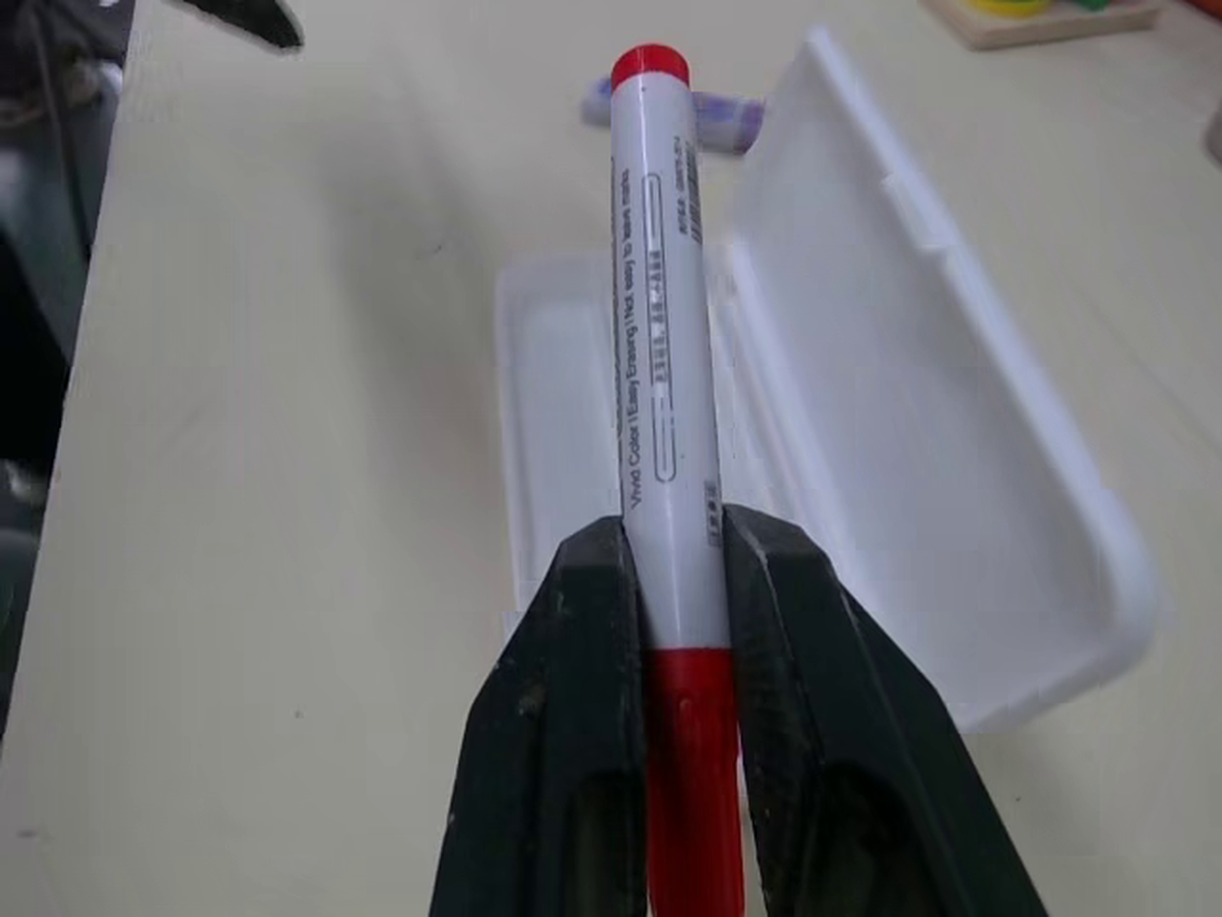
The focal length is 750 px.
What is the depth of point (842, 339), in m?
0.205
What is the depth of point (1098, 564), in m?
0.116
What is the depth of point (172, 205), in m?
0.306
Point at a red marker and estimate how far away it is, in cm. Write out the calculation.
Location: (663, 358)
Endpoints: (622, 486), (719, 479)
Size in the image = sqrt((719 - 622)**2 + (486 - 479)**2) = 97 px
Real size ~ 1.3 cm
Distance = focal length * real size / size in the image = 750 * 1.3 / 97 = 10.1 cm
